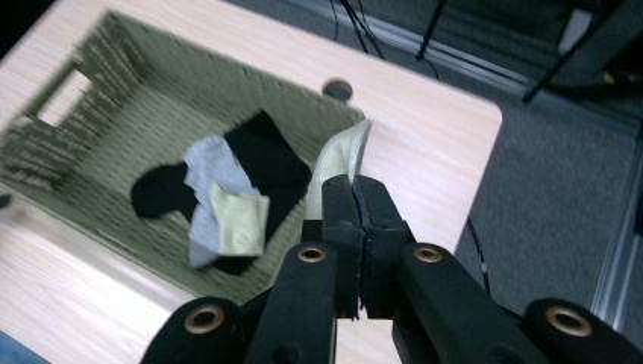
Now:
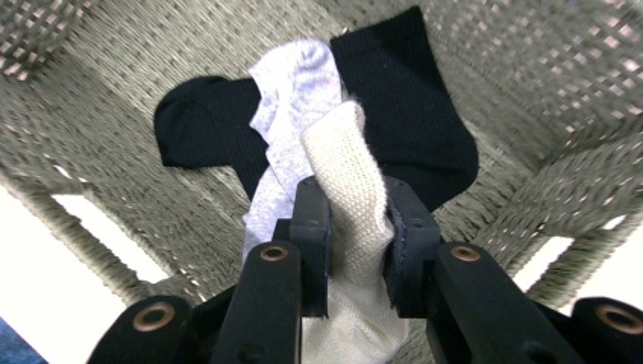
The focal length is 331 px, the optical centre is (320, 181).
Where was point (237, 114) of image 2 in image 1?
[177, 180]
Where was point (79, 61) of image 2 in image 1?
[83, 174]
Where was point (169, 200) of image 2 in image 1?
[144, 239]
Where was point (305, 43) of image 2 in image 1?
[209, 137]
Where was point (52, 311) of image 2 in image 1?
[68, 333]
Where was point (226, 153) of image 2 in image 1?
[173, 202]
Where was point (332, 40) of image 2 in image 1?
[225, 134]
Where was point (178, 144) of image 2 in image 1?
[146, 204]
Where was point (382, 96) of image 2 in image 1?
[255, 155]
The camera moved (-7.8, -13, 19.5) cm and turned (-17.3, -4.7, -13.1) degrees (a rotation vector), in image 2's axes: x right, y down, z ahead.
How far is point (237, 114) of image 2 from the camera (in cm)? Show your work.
Same point in image 1: (177, 180)
Lens distortion: small
With the camera's turn undone = (177, 180) rotated by (17.3, 4.7, 13.1) degrees = (216, 48)
Shift in y = 48 − 114 = -66 px
Pixels from centre = 48 − 181 = -133 px
Depth = (focal length × move down − pixels from centre × move ahead) / shift = (331 × (-13) − (-133) × 19.5) / (-66) = (-4303 − (-2593.5)) / (-66) = -1709.5 / (-66) = 25.9 cm
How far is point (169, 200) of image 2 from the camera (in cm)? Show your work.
Same point in image 1: (144, 239)
Lens distortion: small
With the camera's turn undone = (144, 239) rotated by (17.3, 4.7, 13.1) degrees = (179, 101)
Shift in y = 101 − 200 = -99 px
Pixels from centre = 101 − 181 = -80 px
Depth = (focal length × move down − pixels from centre × move ahead) / shift = (331 × (-13) − (-80) × 19.5) / (-99) = (-4303 − (-1560)) / (-99) = -2743 / (-99) = 27.7 cm
